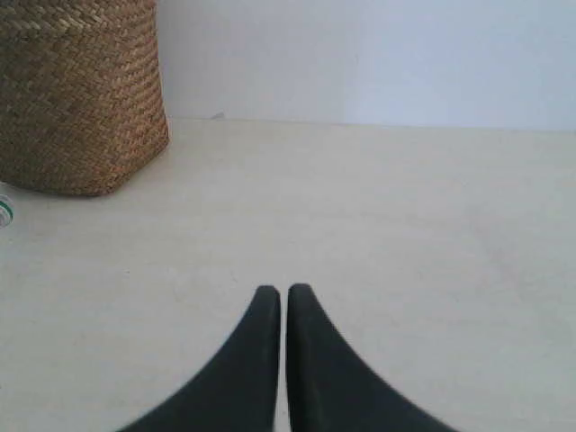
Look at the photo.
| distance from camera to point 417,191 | 51.6cm |
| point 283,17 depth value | 61.5cm |
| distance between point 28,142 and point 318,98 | 38.6cm |
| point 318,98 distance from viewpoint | 66.9cm |
